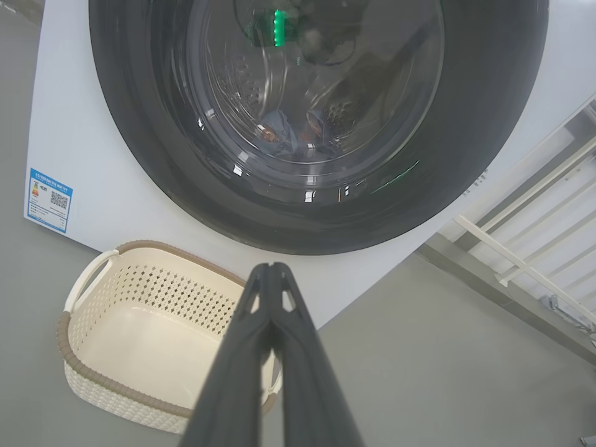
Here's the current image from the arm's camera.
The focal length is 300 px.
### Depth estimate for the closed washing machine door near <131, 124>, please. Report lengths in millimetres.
376 mm or so.

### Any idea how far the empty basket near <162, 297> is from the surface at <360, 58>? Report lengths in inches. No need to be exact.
~20 in

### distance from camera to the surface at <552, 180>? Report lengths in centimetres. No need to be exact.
Approximately 154 cm.

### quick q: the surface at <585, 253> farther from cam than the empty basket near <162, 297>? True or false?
True.

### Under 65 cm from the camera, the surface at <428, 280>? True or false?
False.

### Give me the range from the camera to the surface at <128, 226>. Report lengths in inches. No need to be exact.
That's 20 in.

